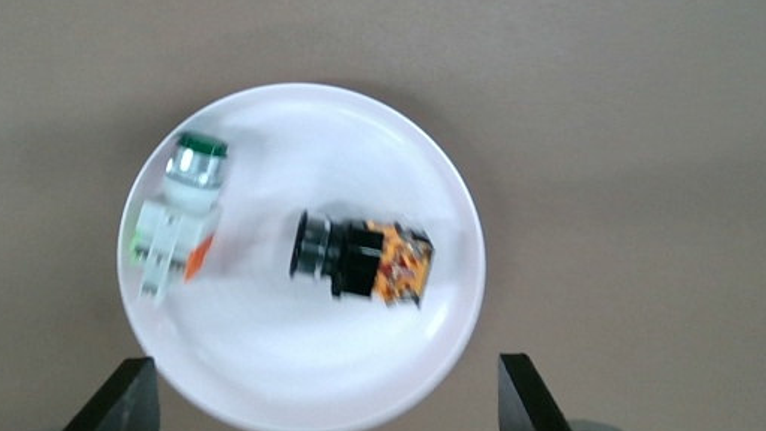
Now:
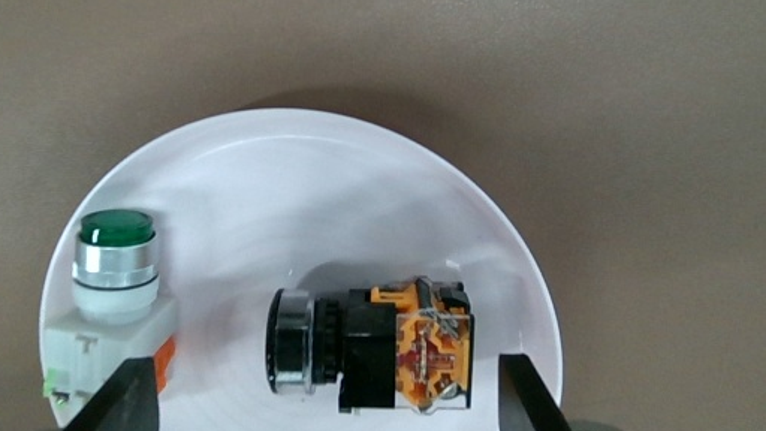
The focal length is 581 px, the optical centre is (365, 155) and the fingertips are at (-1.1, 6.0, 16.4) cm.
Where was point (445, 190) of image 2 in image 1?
[428, 166]
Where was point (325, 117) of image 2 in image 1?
[360, 100]
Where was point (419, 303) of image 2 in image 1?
[398, 235]
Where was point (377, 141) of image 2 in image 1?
[392, 124]
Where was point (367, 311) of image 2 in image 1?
[364, 233]
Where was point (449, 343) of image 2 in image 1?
[415, 263]
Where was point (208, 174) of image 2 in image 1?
[268, 123]
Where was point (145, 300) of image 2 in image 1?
[212, 198]
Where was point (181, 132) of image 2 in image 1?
[260, 90]
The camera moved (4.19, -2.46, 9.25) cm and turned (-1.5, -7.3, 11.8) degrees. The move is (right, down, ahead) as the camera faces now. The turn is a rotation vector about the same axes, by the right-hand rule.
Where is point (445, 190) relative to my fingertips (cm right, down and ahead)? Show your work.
In image 1: (428, 166)
Lens distortion: small
Corrected for the turn = (428, 166) rotated by (1.5, 7.3, -11.8) degrees = (503, 130)
Shift in y = 130 − 190 = -60 px
Pixels from centre = 130 − 155 = -25 px
Depth = (focal length × move down − pixels from centre × move ahead) / shift = (581 × (-2.46) − (-25) × 9.25) / (-60) = (-1429.26 − (-231.25)) / (-60) = -1198.01 / (-60) = 20.0 cm
Right of the camera = (x − centre x) × depth / focal length = (445 − 365) × 20.0 / 581 = 2.8 cm
Down from the camera = (y − centre y) × depth / focal length = (190 − 155) × 20.0 / 581 = 1.2 cm
From the fingertips = (right, down, depth) − fingertips = (2.8, 1.2, 20.0) − (-1.1, 6.0, 16.4) = (3.9, -4.8, 3.6) cm
Between the fingers? no
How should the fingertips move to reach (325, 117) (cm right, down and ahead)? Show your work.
In image 1: (360, 100)
Lens distortion: small
Corrected for the turn = (360, 100) rotated by (1.5, 7.3, -11.8) degrees = (421, 79)
Shift in x = 421 − 325 = 96 px
Pixels from centre = 421 − 365 = 56 px
Depth = (focal length × move right − pixels from centre × move ahead) / shift = (581 × 4.19 − 56 × 9.25) / 96 = (2434.39 − 518) / 96 = 1916.39 / 96 = 20.0 cm
Right of the camera = (x − centre x) × depth / focal length = (325 − 365) × 20.0 / 581 = -1.4 cm
Down from the camera = (y − centre y) × depth / focal length = (117 − 155) × 20.0 / 581 = -1.3 cm
From the fingertips = (right, down, depth) − fingertips = (-1.4, -1.3, 20.0) − (-1.1, 6.0, 16.4) = (-0.3, -7.3, 3.6) cm
Between the fingers? no
